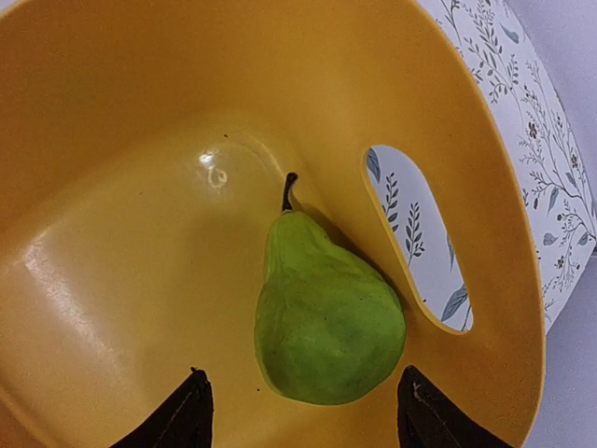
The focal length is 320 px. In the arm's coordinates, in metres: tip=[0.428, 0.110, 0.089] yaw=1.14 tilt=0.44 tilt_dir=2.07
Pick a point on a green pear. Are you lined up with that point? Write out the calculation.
Green pear: pixel (330, 326)
Going straight down, the gripper lands at: (291, 360)
Gap right in the image ≈ 0.016 m
Gap up in the image ≈ 0.012 m
Image right, in the arm's axes = (cos(yaw), sin(yaw)) = (cos(1.14), sin(1.14)) = (0.418, 0.909)
Image up, in the arm's axes = (-sin(yaw), cos(yaw)) = (-0.909, 0.418)
Move = gap right * image right + gap up * image up = 0.016 * (0.418, 0.909) + 0.012 * (-0.909, 0.418) = (-0.004, 0.020) m
Goal = tip + move = (0.428, 0.110) + (-0.004, 0.020) = (0.424, 0.130) m
Distance to move = sqrt((-0.004)^2 + 0.020^2) = 0.02040 m
Lined up (within 0.02 m)? 0.02040 >= 0.02, so no
